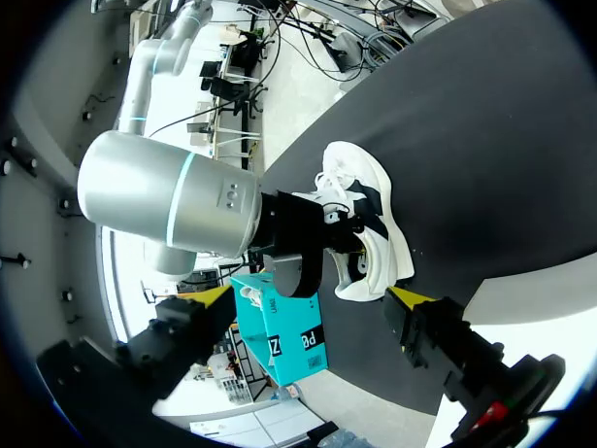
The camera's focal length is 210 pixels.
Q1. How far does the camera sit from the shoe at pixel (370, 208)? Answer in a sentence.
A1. The camera sees the shoe at pixel (370, 208) at a depth of 0.29 meters.

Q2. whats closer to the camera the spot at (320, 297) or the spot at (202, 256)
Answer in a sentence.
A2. Depth-wise, of the spot at (320, 297) and the spot at (202, 256), the nearer is the spot at (320, 297).

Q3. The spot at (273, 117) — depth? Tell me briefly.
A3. The depth of the spot at (273, 117) is 2.60 meters.

